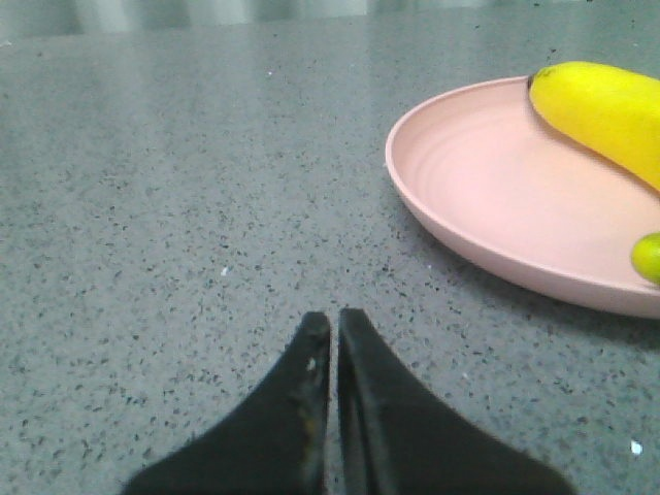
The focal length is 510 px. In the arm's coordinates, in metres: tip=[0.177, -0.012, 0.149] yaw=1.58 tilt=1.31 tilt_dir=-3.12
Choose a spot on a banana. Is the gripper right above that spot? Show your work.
Banana: at (608, 108)
Going straight down, the gripper lands at: (329, 477)
Gap right in the image ~ 0.138 m
Gap up in the image ~ 0.163 m
Image right, in the arm's axes = (cos(yaw), sin(yaw)) = (cos(1.58), sin(1.58)) = (-0.009, 1.000)
Image up, in the arm's axes = (-sin(yaw), cos(yaw)) = (-1.000, -0.009)
Move = gap right * image right + gap up * image up = 0.138 * (-0.009, 1.000) + 0.163 * (-1.000, -0.009) = (-0.164, 0.137) m
New position = tip + move = (0.177, -0.012) + (-0.164, 0.137) = (0.013, 0.125) m
Length of the move = sqrt((-0.164)**2 + 0.137**2) = 0.214 m
Lined up (within 0.02 m)? 0.214 >= 0.02, so no
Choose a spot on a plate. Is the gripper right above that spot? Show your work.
Plate: at (495, 197)
Going straight down, the gripper lands at: (329, 477)
Gap right in the image ~ 0.082 m
Gap up in the image ~ 0.140 m
Image right, in the arm's axes = (cos(yaw), sin(yaw)) = (cos(1.58), sin(1.58)) = (-0.009, 1.000)
Image up, in the arm's axes = (-sin(yaw), cos(yaw)) = (-1.000, -0.009)
Move = gap right * image right + gap up * image up = 0.082 * (-0.009, 1.000) + 0.140 * (-1.000, -0.009) = (-0.141, 0.081) m
New position = tip + move = (0.177, -0.012) + (-0.141, 0.081) = (0.036, 0.069) m
Length of the move = sqrt((-0.141)**2 + 0.081**2) = 0.163 m
Lined up (within 0.02 m)? 0.163 >= 0.02, so no
